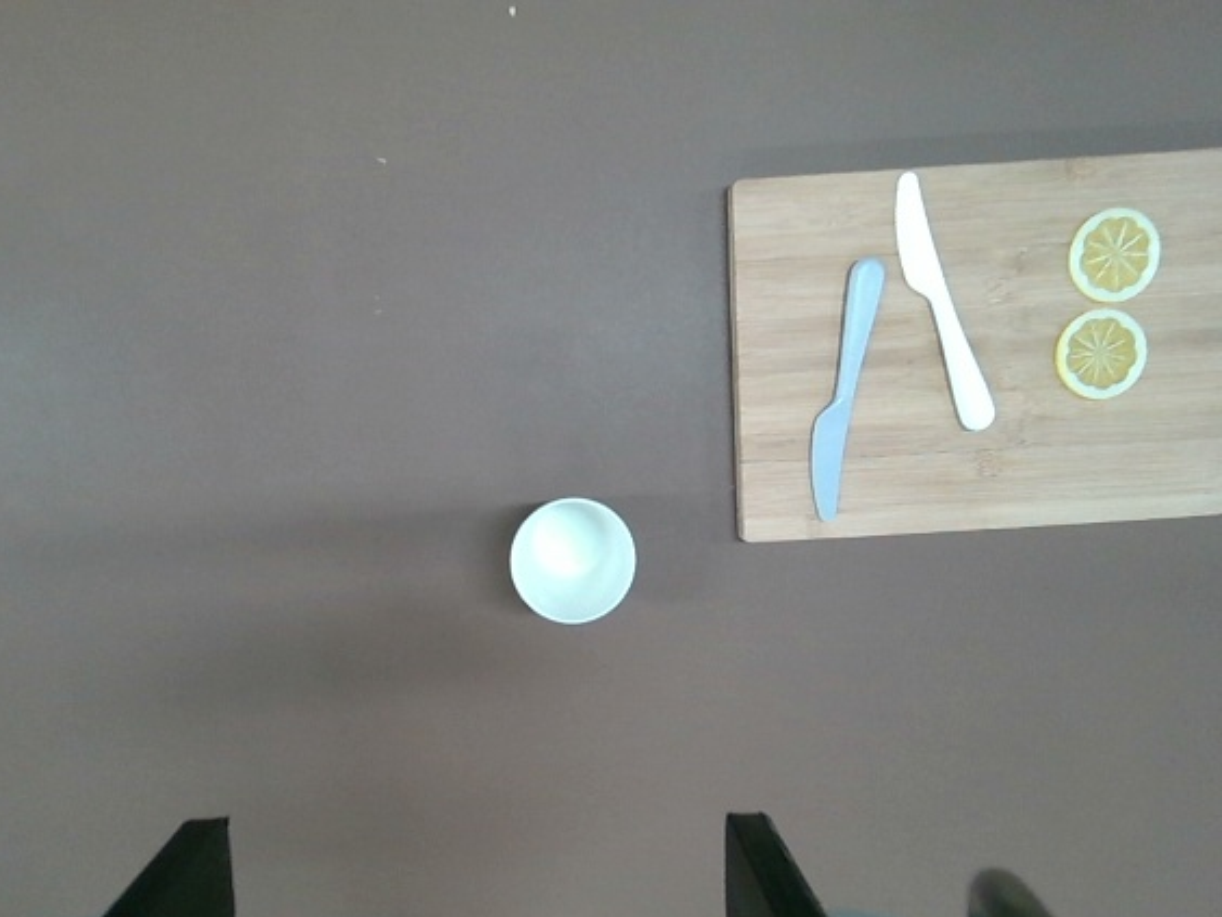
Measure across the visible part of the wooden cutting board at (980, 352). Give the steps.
Actual span ≈ 24.0 cm
Edge pixels: (970, 165), (990, 527)
Apparent span = √((990 − 970)² + (527 − 165)²) = 363 px
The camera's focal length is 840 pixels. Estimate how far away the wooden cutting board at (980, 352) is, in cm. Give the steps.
Distance from the camera = focal length × actual span ÷ apparent span = 840 × 24.0 ÷ 363 = 55.5 cm
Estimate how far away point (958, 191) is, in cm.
54.5
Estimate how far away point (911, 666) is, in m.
0.597
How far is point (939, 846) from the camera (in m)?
0.615
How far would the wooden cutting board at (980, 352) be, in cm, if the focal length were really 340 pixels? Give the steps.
Distance from the camera = focal length × actual span ÷ apparent span = 340 × 24.0 ÷ 363 = 22.5 cm
